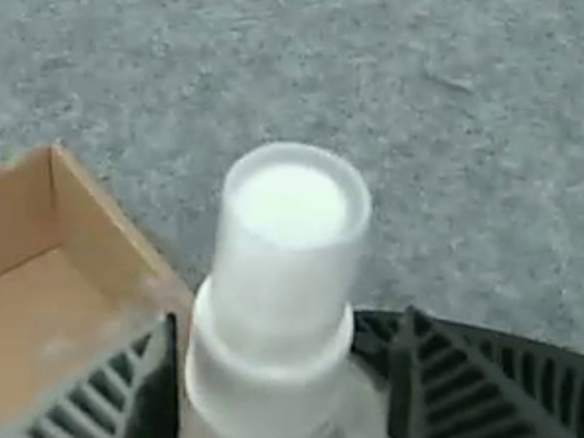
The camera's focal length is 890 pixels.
the surface at (454,113) to the surface at (291,113) dist - 7.6 cm.
the surface at (466,283) camera range - 34.7 cm.
depth separation the surface at (253,409) to the surface at (454,113) - 27.7 cm.
the surface at (206,401) camera depth - 13.7 cm.
